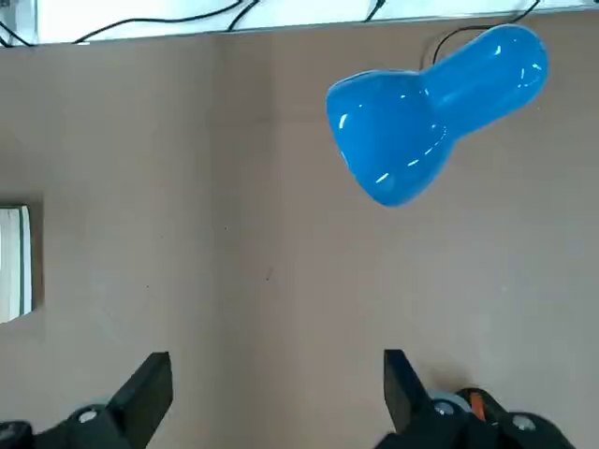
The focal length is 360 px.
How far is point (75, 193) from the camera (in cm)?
56.4
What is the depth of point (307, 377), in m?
0.56
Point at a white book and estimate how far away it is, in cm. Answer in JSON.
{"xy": [15, 229], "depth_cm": 54.4}
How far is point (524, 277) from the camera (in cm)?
55.2
